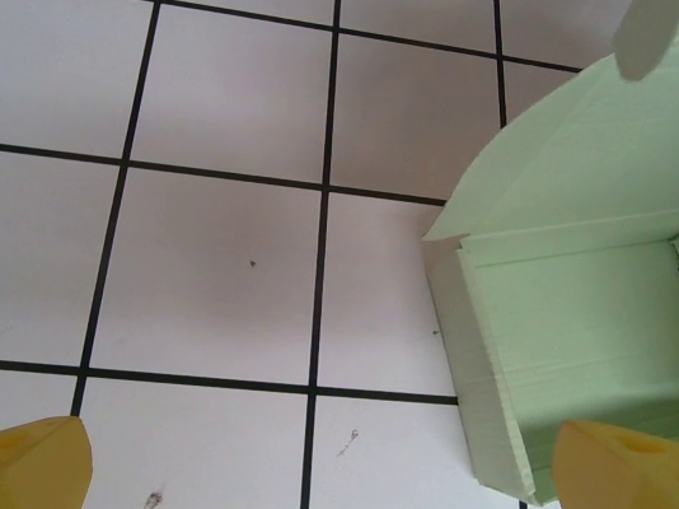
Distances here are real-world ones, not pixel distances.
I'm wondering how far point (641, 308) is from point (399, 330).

The vector from point (399, 330) to point (641, 308) has a length of 13.5 centimeters.

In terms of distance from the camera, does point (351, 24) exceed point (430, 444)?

Yes

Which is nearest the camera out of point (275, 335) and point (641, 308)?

From the camera's viewpoint, the closer of point (275, 335) and point (641, 308) is point (275, 335).

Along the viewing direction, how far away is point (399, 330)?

The camera is separated from point (399, 330) by 24.3 centimeters.

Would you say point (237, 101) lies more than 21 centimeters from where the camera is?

Yes

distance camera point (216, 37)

From the viewpoint of this photo, point (216, 37) is 27.2 centimeters away.

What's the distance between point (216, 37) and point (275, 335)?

Point (216, 37) and point (275, 335) are 16.5 centimeters apart.

